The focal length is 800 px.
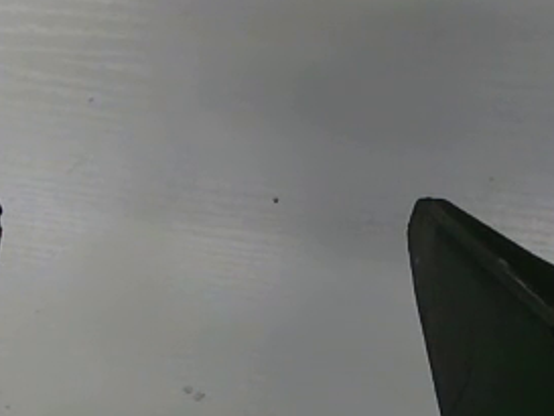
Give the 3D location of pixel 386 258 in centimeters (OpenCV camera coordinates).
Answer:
(4.1, 1.8, 30.6)

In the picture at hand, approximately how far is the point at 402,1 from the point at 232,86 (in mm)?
66

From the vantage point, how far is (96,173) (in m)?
0.292

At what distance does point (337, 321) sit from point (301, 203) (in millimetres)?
51

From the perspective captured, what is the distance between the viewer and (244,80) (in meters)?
0.280

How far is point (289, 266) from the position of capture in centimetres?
30.7

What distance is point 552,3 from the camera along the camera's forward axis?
0.891 ft

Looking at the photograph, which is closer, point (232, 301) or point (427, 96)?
point (427, 96)

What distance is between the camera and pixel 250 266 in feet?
1.006

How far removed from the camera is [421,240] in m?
0.143

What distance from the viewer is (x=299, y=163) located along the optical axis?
29.2 centimetres

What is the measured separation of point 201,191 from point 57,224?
0.185 feet

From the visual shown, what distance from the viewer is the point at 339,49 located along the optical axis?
0.276 m

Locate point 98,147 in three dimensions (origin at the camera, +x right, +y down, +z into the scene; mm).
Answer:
(-65, -22, 288)

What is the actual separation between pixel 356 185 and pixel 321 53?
51 millimetres

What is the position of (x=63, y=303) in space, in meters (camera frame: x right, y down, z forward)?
(-0.083, 0.037, 0.311)

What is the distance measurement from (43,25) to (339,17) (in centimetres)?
10.4

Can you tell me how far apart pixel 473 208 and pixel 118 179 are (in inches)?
5.16

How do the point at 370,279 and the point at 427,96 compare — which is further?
the point at 370,279

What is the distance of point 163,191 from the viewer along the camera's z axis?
29.5cm
